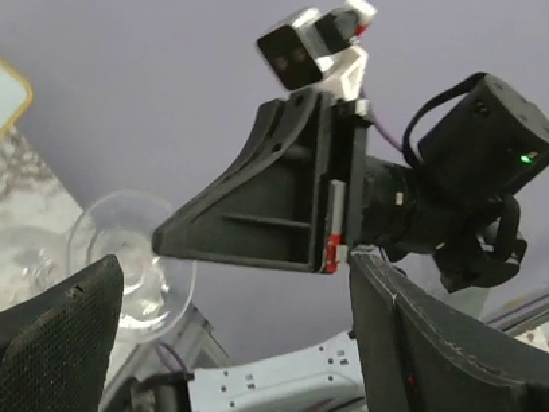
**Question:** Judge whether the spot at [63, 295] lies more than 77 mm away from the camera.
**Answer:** yes

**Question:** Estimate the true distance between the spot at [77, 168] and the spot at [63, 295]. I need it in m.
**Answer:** 0.803 m

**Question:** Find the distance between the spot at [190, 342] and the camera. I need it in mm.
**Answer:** 860 mm

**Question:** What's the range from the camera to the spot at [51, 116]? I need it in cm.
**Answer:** 83.0 cm

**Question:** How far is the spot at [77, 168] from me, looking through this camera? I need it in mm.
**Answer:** 855 mm

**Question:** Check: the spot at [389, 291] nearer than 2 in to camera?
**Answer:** no

